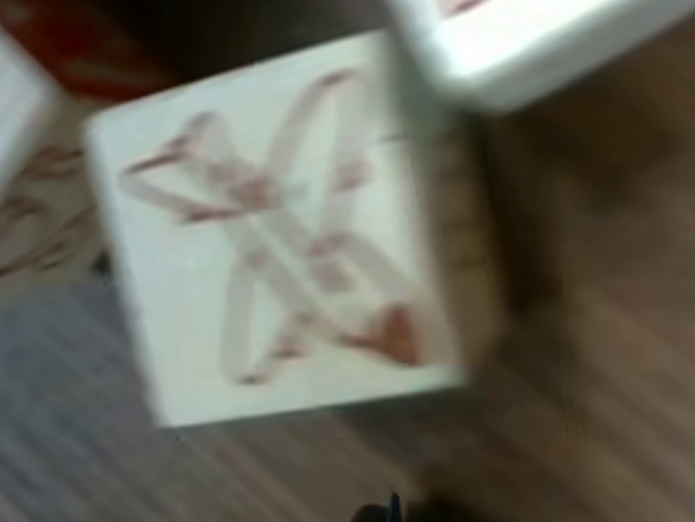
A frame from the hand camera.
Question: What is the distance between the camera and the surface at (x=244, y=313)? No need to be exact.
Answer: The z-distance from the camera to the surface at (x=244, y=313) is 3 in.

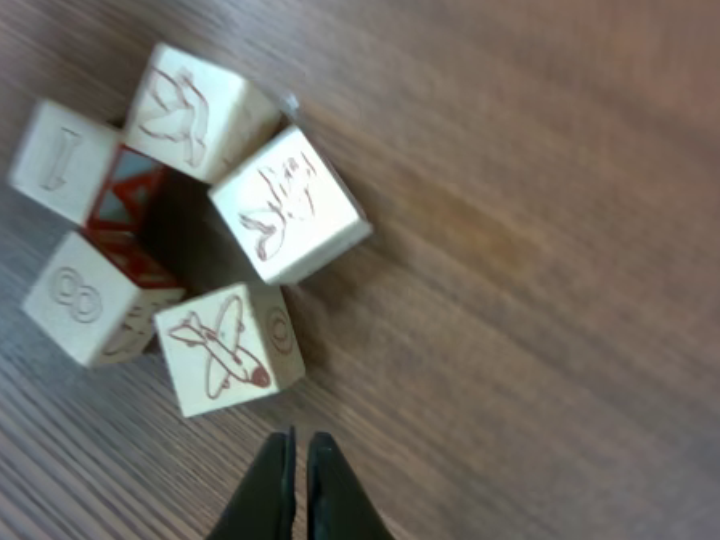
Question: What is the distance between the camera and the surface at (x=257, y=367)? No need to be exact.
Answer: The z-distance from the camera to the surface at (x=257, y=367) is 5 in.

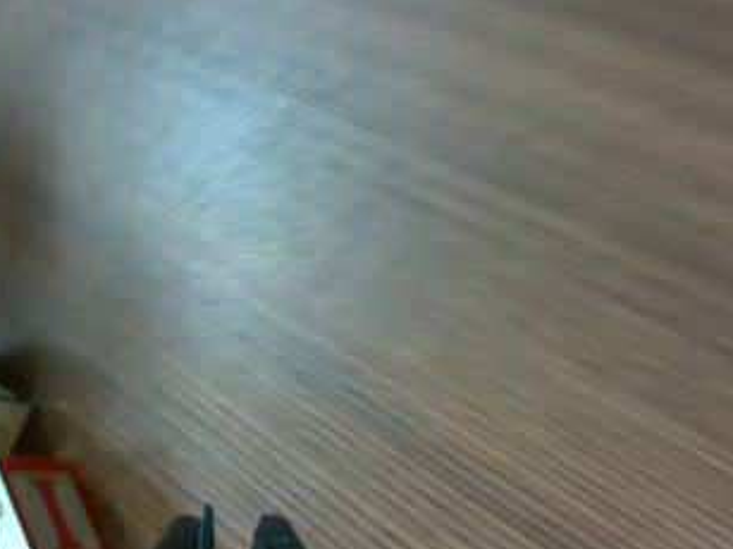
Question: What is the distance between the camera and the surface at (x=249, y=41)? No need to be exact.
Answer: The z-distance from the camera to the surface at (x=249, y=41) is 8 in.

